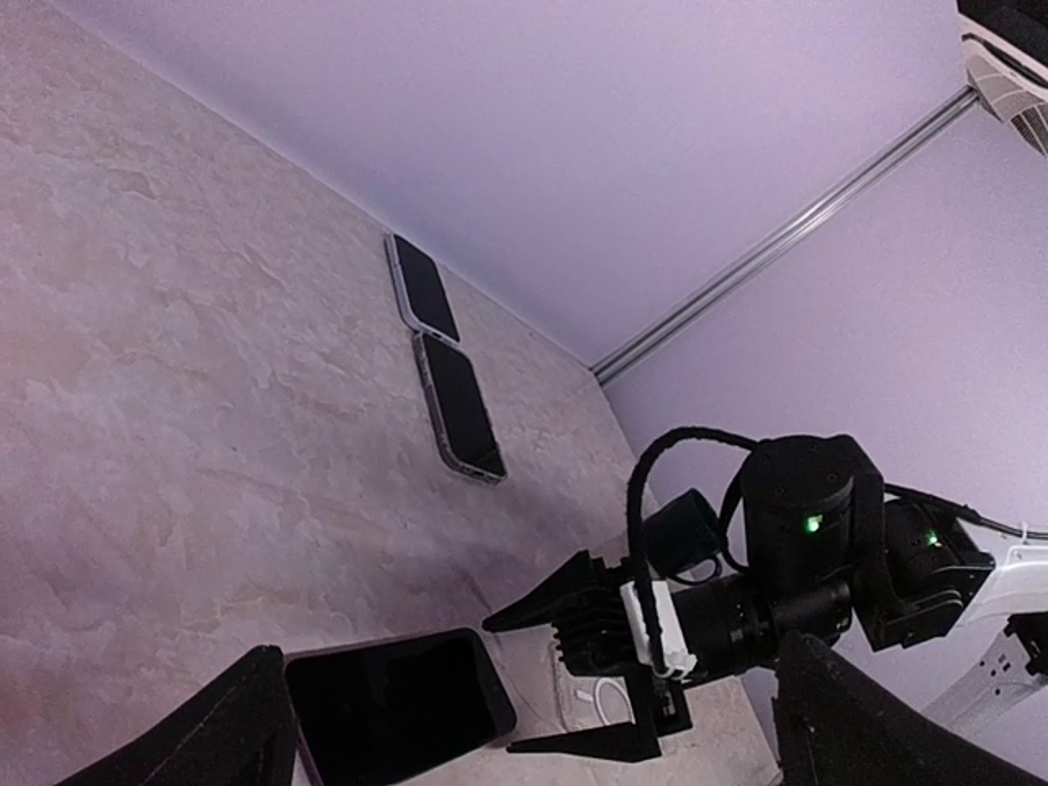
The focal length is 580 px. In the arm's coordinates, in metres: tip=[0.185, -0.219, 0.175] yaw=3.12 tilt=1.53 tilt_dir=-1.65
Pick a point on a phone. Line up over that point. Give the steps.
Phone: at (467, 446)
Going straight down, the gripper lands: below the picture
Gap right in the picture ≈ 0.110 m
Gap up in the picture ≈ 0.336 m
Picture right, in the arm's axes = (cos(yaw), sin(yaw)) = (cos(3.12), sin(3.12)) = (-1.000, 0.022)
Picture up, in the arm's axes = (-sin(yaw), cos(yaw)) = (-0.022, -1.000)
Move = gap right × picture right + gap up × picture up = 0.110 × (-1.000, 0.022) + 0.336 × (-0.022, -1.000) = (-0.117, -0.334) m
Target = tip + move = (0.185, -0.219) + (-0.117, -0.334) = (0.068, -0.553) m
Distance to move = √((-0.117)² + (-0.334)²) = 0.354 m
Lined up already (within 0.02 m)? 0.354 ≥ 0.02, so no
